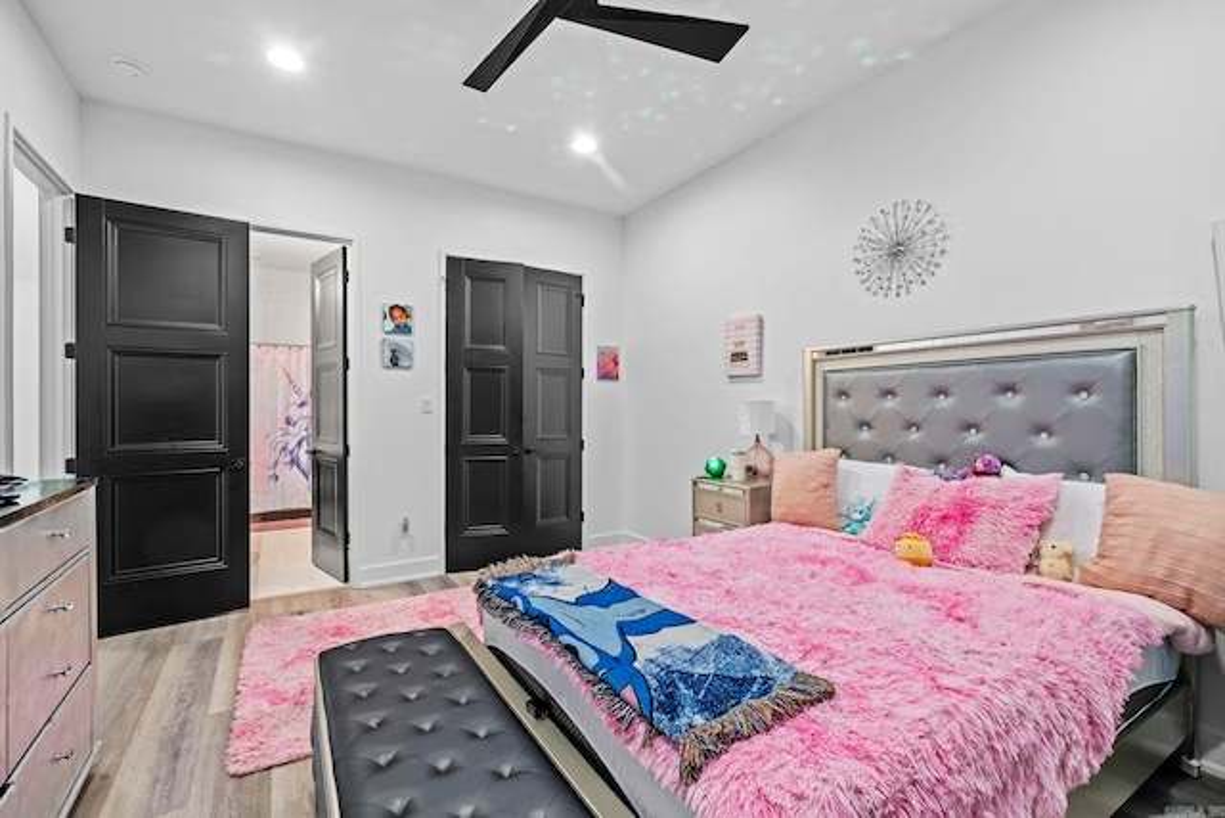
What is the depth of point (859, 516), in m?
2.830
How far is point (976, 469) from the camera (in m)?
2.479
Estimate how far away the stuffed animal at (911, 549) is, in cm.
226.2
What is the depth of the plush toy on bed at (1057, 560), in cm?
209.0
